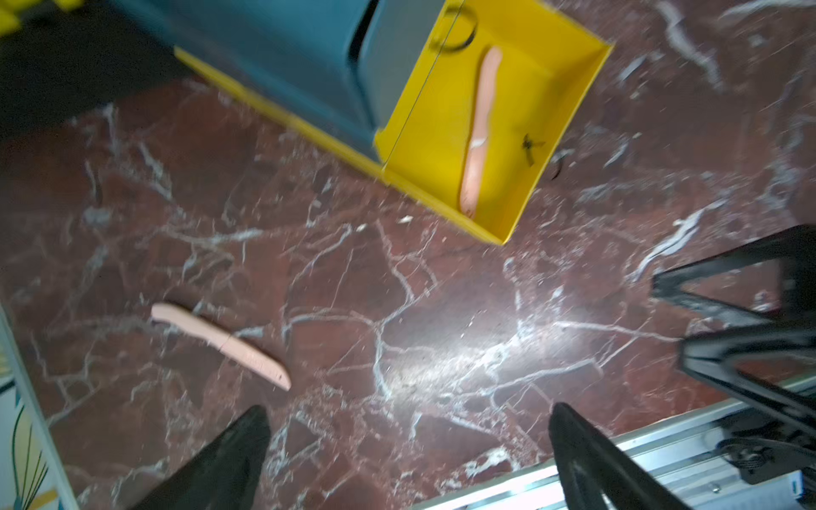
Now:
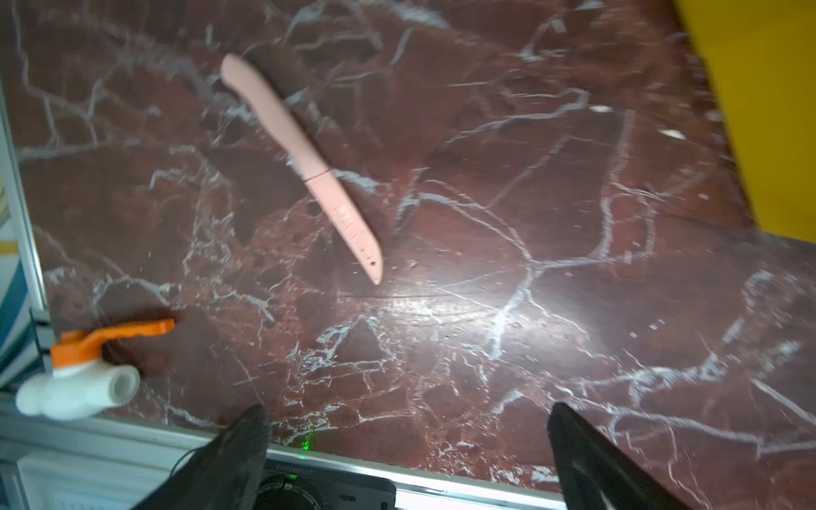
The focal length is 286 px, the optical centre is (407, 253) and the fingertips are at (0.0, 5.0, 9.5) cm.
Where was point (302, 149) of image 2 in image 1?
[212, 332]
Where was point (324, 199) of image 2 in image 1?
[235, 353]
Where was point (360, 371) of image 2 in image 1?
[308, 456]
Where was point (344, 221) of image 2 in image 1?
[252, 360]
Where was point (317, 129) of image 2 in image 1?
[217, 316]
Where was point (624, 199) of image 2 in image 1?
[403, 263]
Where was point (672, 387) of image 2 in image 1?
[511, 355]
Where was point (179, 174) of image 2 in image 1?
[147, 383]
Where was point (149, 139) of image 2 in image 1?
[124, 371]
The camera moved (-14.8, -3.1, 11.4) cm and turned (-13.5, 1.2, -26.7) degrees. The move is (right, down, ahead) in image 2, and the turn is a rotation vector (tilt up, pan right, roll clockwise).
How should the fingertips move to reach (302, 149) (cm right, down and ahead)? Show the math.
Same point in image 1: (212, 332)
Lens distortion: small
Without the rotation = (212, 332) rotated by (13.5, -1.2, 26.7) degrees = (204, 168)
Shift in x = 204 - 302 = -98 px
Pixels from centre = 204 - 407 = -203 px
Depth = (focal length * move right - pixels from centre * move ahead) / shift = (286 * (-14.8) - (-203) * 11.4) / (-98) = (-4232.8 - (-2314.2)) / (-98) = -1918.6 / (-98) = 19.6 cm
Right of the camera: about -7.2 cm
Down from the camera: about -6.7 cm
From the fingertips = (right, down, depth) - fingertips = (-7.2, -6.7, 19.6) - (0.0, 5.0, 9.5) = (-7.2, -11.7, 10.1) cm
Would the fingertips close on that exact spot? no
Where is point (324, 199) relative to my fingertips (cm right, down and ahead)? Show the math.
Same point in image 1: (235, 353)
Lens distortion: small
Without the rotation = (235, 353) rotated by (13.5, -1.2, 26.7) degrees = (219, 198)
Shift in x = 219 - 324 = -105 px
Pixels from centre = 219 - 407 = -188 px
Depth = (focal length * move right - pixels from centre * move ahead) / shift = (286 * (-14.8) - (-188) * 11.4) / (-105) = (-4232.8 - (-2143.2)) / (-105) = -2089.6 / (-105) = 19.9 cm
Right of the camera: about -5.8 cm
Down from the camera: about -3.5 cm
From the fingertips = (right, down, depth) - fingertips = (-5.8, -3.5, 19.9) - (0.0, 5.0, 9.5) = (-5.8, -8.5, 10.4) cm
Would the fingertips close on that exact spot? no
